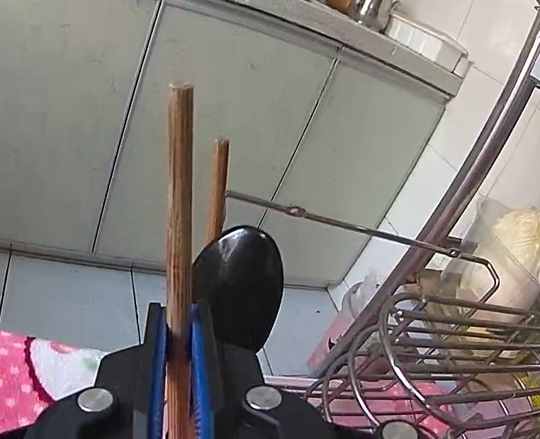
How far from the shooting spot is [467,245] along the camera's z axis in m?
0.566

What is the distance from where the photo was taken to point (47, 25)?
663mm

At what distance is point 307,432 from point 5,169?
940 millimetres

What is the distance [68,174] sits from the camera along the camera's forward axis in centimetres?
87.2

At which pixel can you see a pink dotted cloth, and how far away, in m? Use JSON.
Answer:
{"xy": [0, 378], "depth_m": 0.269}

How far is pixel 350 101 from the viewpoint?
993 millimetres

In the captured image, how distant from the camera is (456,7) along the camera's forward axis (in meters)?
1.063

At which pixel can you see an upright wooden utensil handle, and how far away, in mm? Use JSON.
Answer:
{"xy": [181, 222], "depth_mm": 104}

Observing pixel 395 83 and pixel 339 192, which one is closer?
pixel 395 83

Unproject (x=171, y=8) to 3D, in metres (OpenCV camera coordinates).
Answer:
(-0.171, -0.396, 0.732)

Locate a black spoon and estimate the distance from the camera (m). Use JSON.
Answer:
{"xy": [239, 289], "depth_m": 0.148}

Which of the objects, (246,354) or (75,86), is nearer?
(246,354)

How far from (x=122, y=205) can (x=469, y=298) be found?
0.764 meters

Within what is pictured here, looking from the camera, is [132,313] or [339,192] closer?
[132,313]

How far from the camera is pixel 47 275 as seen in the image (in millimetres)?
982

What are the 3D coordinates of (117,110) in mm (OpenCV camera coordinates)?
(-304, -221, 823)

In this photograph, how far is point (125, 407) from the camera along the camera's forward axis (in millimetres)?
78

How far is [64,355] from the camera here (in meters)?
0.321

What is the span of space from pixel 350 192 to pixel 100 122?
67.0 centimetres

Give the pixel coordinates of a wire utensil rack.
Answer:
[445,364]

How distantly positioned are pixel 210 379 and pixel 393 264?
120.3 centimetres
